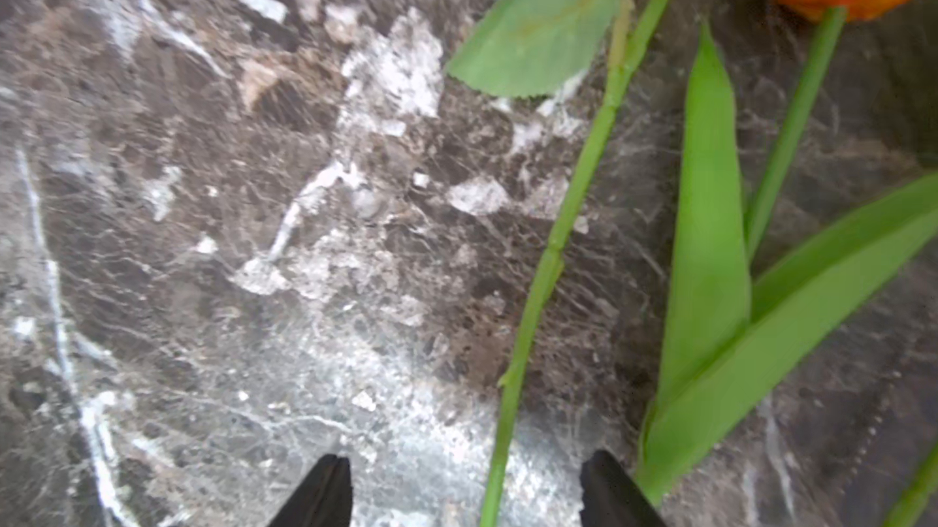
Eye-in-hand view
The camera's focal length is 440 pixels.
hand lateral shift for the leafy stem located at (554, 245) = 3 centimetres right.
